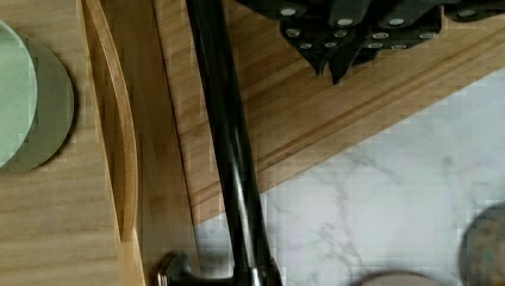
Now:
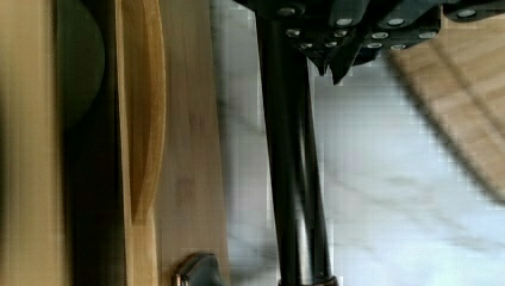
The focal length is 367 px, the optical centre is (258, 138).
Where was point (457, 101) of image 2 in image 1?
hidden
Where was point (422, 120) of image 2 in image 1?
hidden
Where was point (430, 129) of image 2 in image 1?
hidden
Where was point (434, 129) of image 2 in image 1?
hidden
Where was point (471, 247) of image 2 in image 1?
hidden
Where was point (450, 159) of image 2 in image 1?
hidden
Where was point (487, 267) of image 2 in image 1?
hidden
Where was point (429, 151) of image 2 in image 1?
hidden
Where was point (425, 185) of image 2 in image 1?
hidden
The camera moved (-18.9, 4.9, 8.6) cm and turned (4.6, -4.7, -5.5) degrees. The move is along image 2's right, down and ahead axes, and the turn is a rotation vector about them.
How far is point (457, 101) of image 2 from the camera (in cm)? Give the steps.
In image 1: hidden, so can't triangulate
Depth ~ 21.4 cm
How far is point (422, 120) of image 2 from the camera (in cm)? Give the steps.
In image 1: hidden, so can't triangulate
Depth ~ 22.6 cm
